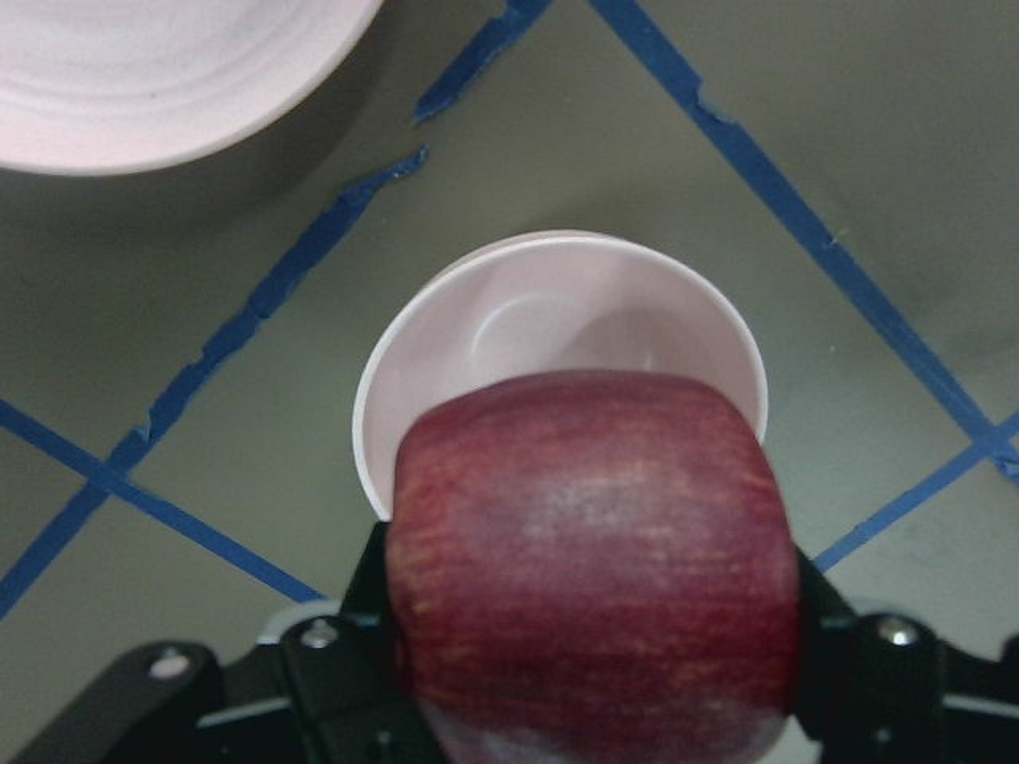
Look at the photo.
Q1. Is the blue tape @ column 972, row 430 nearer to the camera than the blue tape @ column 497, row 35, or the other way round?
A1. blue tape @ column 497, row 35

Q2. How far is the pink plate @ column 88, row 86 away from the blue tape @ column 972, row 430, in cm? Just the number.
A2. 32.6

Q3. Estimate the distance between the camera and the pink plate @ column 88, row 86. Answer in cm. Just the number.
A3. 20.5

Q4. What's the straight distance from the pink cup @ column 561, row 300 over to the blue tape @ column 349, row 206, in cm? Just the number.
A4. 7.6

